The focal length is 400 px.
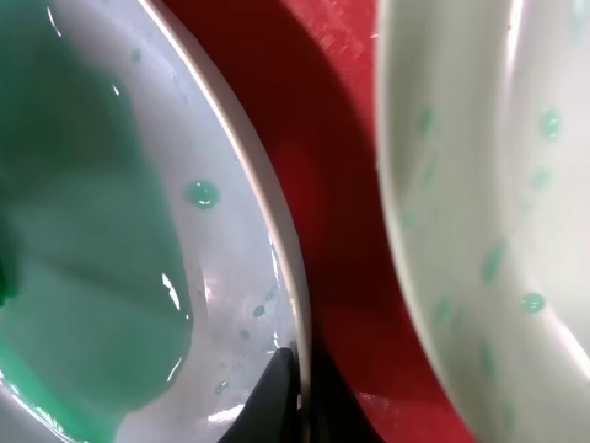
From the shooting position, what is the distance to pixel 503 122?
0.212ft

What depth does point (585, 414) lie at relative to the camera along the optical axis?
0.074 m

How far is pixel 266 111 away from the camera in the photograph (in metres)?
0.081

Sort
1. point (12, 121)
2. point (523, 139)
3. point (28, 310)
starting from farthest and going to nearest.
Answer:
point (28, 310) → point (12, 121) → point (523, 139)

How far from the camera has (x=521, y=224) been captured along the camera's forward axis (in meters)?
0.068

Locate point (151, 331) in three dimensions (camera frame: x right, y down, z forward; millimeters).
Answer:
(-38, 29, 107)

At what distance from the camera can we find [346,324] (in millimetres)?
90

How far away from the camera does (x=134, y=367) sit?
11.4 cm

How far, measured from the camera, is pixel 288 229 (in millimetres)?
87

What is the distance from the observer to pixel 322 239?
0.085 m

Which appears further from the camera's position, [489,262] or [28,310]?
[28,310]

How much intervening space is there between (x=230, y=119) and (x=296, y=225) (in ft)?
0.087

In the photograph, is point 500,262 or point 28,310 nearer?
point 500,262

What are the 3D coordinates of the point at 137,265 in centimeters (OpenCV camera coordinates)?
(-4.0, 1.1, 10.2)

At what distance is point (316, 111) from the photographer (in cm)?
7.7

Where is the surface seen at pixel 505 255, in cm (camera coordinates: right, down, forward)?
(3.8, 0.6, 7.1)

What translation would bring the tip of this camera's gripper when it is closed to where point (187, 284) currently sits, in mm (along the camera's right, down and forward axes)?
(-29, -18, 7)

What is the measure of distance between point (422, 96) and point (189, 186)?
0.177ft

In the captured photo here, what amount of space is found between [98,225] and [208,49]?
5.3 cm

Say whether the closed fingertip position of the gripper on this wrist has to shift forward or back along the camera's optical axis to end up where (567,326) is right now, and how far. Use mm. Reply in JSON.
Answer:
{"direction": "back", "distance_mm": 25}

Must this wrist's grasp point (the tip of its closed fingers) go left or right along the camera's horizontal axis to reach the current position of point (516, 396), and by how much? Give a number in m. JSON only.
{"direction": "right", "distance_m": 0.042}

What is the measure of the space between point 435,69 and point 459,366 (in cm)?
5.8

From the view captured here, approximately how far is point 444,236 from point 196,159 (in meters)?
0.056

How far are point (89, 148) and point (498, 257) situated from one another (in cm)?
9.2

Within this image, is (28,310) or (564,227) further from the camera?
(28,310)

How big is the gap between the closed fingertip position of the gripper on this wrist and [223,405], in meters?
0.030

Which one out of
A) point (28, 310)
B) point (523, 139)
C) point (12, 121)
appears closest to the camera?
point (523, 139)
